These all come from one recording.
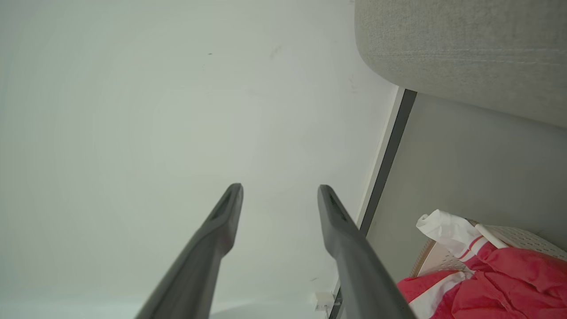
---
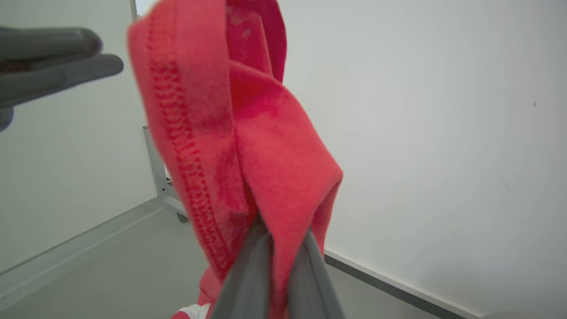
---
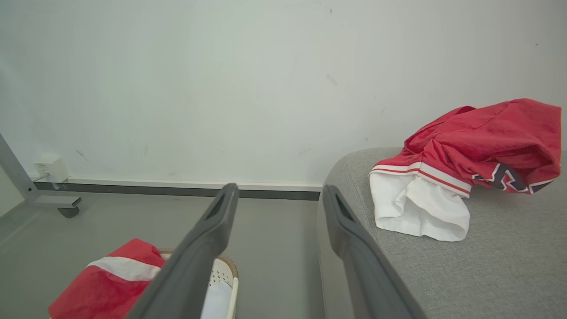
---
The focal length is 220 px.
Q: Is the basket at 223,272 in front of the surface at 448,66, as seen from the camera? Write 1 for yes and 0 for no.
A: 1
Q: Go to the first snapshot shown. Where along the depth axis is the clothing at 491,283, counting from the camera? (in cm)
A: Roughly 32.4 cm.
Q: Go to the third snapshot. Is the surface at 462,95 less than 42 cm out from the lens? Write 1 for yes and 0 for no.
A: 0
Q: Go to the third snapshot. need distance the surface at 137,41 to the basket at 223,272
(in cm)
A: Straight line: 65.0 cm.
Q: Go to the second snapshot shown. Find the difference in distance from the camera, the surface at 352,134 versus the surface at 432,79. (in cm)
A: That's about 13.6 cm.
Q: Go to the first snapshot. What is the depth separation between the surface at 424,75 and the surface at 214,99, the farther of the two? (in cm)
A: Around 34.8 cm deeper.
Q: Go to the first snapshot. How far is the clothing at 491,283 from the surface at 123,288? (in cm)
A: The distance is about 119.7 cm.
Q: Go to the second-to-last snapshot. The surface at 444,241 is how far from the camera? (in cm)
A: It's about 54.0 cm away.
